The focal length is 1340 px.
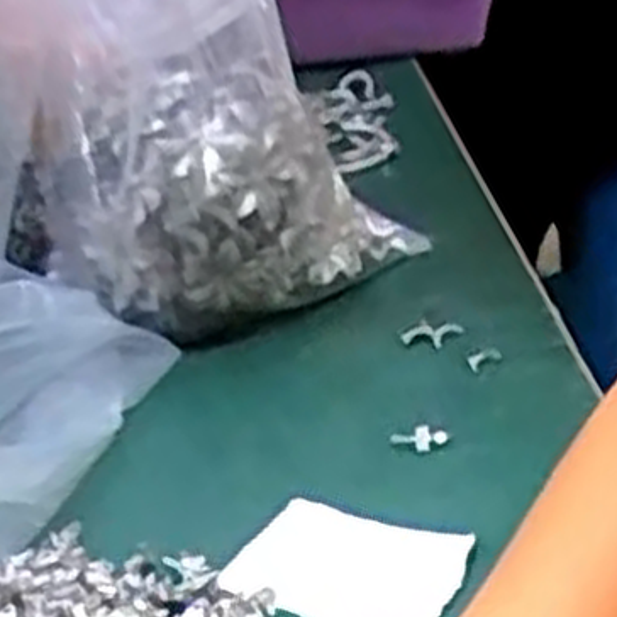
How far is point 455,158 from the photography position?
29.73 inches

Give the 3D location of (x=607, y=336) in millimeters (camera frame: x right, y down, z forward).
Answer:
(304, 28, 1357)

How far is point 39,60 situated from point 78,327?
0.15m

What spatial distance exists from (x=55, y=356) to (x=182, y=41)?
0.14 metres

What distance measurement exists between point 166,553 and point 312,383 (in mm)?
120

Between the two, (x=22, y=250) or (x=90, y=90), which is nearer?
(x=90, y=90)

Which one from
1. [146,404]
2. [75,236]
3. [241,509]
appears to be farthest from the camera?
[75,236]

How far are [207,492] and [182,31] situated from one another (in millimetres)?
178

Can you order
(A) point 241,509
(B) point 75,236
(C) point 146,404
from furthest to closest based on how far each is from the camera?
(B) point 75,236 > (C) point 146,404 > (A) point 241,509

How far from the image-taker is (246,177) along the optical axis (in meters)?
0.56

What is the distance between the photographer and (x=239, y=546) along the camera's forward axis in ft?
1.54

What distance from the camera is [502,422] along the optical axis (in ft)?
1.70

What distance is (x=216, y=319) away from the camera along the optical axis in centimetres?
60.6

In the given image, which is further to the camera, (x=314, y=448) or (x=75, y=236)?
(x=75, y=236)

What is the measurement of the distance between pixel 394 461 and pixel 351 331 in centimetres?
10.1

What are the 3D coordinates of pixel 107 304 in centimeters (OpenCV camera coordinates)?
(-8.8, -0.2, 59.1)

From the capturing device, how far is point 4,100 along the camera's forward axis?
24.65 inches

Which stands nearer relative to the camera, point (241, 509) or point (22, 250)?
point (241, 509)

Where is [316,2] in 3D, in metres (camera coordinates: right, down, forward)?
(0.005, -0.180, 0.797)

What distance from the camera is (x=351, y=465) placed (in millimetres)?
507

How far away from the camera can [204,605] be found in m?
0.43

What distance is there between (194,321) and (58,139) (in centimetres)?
10.4

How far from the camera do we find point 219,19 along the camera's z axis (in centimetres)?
52.9
